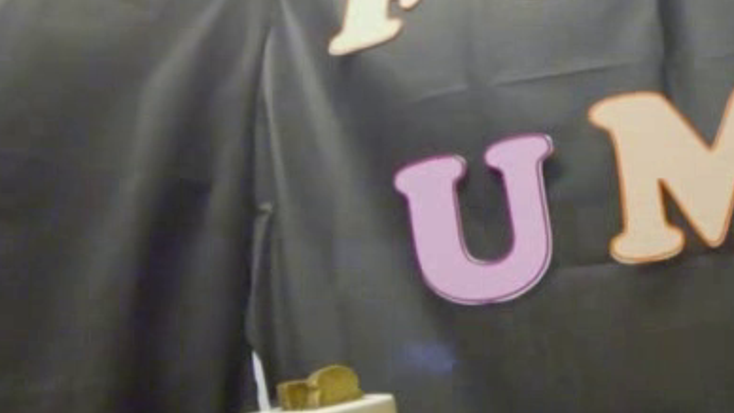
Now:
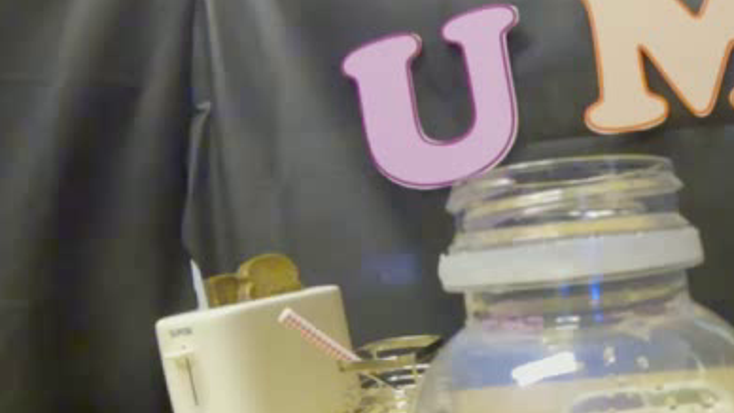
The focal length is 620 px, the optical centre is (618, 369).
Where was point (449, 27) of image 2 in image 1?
[490, 153]
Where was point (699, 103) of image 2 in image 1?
[712, 234]
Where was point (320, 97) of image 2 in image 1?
[374, 210]
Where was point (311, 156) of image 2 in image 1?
[365, 266]
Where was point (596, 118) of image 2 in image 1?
[620, 248]
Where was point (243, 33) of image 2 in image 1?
[301, 138]
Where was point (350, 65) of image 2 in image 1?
[401, 182]
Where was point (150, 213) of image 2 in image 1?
[216, 304]
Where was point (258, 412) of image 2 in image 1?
out of view
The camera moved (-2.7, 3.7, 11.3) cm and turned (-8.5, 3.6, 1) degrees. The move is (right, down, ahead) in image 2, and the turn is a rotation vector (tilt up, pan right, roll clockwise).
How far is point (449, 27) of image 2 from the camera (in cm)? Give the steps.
Same point in image 1: (490, 153)
Lens distortion: too large to triangulate
Estimated depth ≈ 78.4 cm
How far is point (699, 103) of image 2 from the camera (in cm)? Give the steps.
Same point in image 1: (712, 234)
Lens distortion: too large to triangulate
Estimated depth ≈ 75.8 cm
